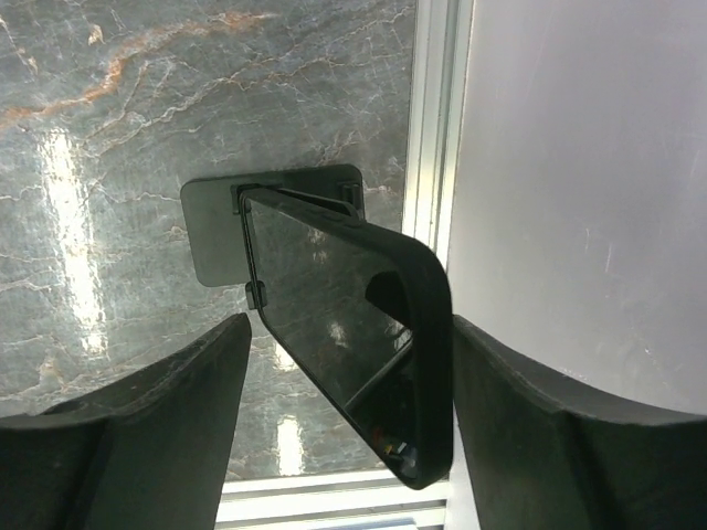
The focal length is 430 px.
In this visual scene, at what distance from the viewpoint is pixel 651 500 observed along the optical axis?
0.05m

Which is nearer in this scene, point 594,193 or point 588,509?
point 588,509

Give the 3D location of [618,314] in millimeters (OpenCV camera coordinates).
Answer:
(109, 20, 175)

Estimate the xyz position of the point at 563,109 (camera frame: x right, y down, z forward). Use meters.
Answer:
(0.102, -0.075, 0.205)

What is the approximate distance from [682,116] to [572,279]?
0.271ft

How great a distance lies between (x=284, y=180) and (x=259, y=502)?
0.27m

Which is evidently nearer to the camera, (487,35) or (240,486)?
(487,35)

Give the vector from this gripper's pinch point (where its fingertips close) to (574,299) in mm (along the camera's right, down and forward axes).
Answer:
(107, -5, 53)

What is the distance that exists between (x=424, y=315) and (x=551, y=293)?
14.4cm

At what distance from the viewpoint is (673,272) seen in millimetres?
149

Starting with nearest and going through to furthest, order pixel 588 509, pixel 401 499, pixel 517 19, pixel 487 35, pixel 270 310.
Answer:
pixel 588 509 → pixel 270 310 → pixel 517 19 → pixel 487 35 → pixel 401 499

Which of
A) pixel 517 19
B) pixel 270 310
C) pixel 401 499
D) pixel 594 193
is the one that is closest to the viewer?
pixel 594 193

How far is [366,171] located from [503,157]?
86 millimetres

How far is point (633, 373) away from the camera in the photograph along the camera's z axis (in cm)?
16.8

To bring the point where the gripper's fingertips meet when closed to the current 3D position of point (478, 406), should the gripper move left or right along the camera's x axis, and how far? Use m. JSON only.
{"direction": "right", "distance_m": 0.035}

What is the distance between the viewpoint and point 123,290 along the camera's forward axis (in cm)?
28.6

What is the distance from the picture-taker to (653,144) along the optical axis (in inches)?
6.12

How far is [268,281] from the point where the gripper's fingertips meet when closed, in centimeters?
6.9

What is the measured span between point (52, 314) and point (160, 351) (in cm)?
7.3

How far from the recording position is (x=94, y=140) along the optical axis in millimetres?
256

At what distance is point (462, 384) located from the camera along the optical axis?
0.417ft

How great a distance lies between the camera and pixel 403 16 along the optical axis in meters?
0.26

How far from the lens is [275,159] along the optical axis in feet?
0.90

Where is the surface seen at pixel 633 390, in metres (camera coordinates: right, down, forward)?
(0.111, 0.049, 0.168)

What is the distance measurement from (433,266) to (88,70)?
248mm

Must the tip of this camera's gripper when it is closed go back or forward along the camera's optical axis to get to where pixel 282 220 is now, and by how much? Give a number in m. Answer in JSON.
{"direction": "forward", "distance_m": 0.019}

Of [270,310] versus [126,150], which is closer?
[270,310]
